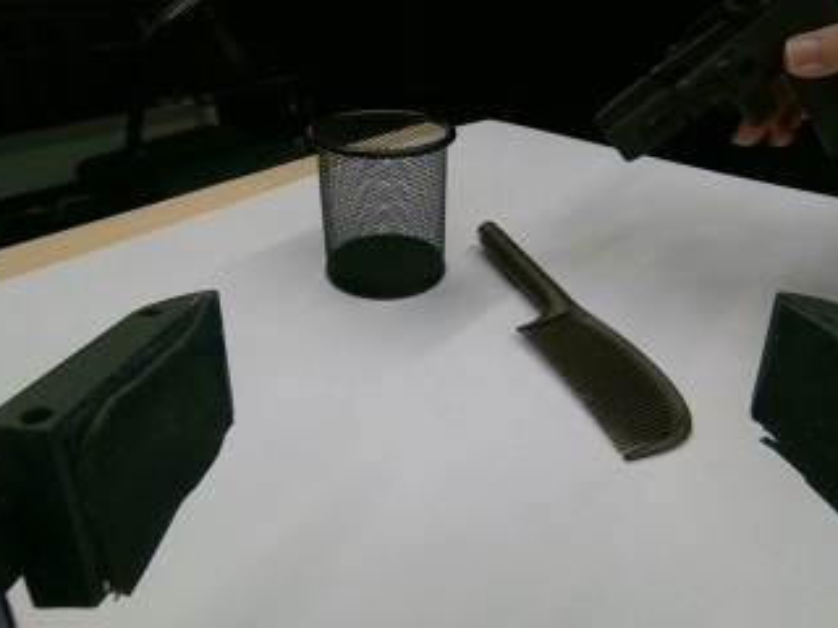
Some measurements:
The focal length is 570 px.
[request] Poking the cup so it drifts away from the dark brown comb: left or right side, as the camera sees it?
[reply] right
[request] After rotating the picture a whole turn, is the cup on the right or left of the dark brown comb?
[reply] left
